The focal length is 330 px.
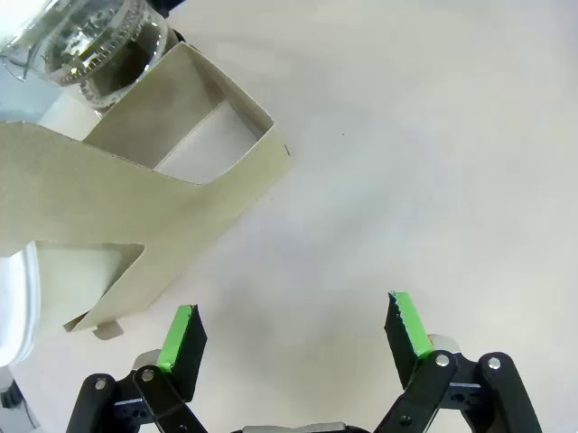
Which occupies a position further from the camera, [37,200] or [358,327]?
[358,327]

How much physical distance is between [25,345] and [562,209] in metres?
0.38

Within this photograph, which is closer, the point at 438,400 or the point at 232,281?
the point at 438,400

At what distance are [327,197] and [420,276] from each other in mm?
92

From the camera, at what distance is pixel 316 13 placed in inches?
10.04

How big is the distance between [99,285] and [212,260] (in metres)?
0.10

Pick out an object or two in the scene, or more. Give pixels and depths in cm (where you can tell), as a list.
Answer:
- brown cardboard carrier (136, 193): 12.9 cm
- dark drink (131, 61): 18.0 cm
- clear glass pitcher (86, 37)
- pale table (433, 162): 23.2 cm

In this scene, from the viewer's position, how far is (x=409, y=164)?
0.23 metres

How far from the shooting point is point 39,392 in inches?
10.58

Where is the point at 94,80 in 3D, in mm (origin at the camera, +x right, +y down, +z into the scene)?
(-127, -92, 173)

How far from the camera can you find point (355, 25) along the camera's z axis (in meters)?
0.25

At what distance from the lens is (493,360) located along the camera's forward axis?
8.6cm

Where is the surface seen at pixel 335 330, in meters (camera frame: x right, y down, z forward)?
(0.035, 0.082, 0.234)

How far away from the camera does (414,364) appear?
0.321 ft

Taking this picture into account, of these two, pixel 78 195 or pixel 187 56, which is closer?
pixel 78 195

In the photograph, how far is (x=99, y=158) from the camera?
9.8 centimetres

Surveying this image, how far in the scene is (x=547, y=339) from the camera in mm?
205

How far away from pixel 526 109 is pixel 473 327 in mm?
193
